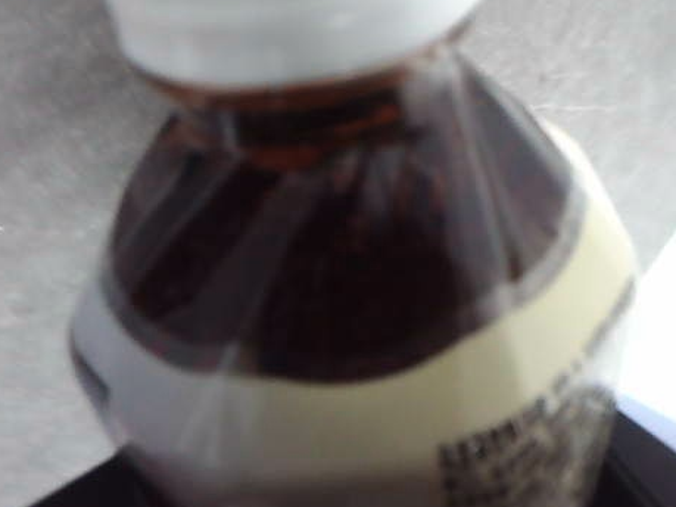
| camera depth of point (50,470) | 254 millimeters |
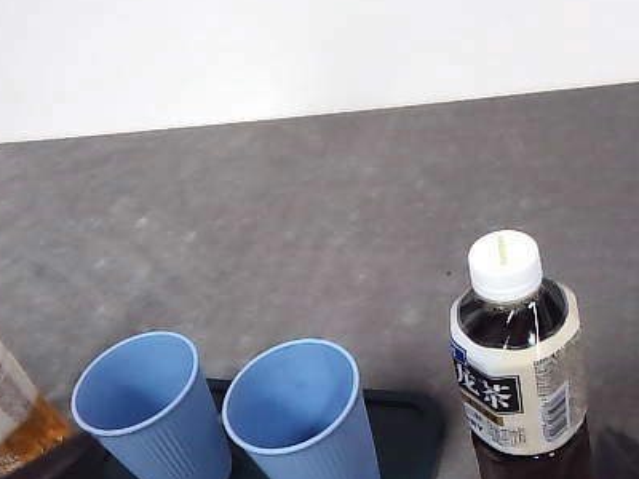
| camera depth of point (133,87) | 933 millimeters |
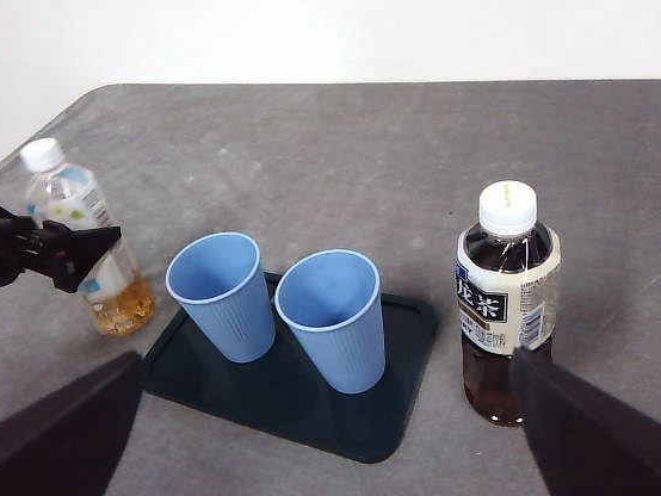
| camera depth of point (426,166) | 669 millimeters |
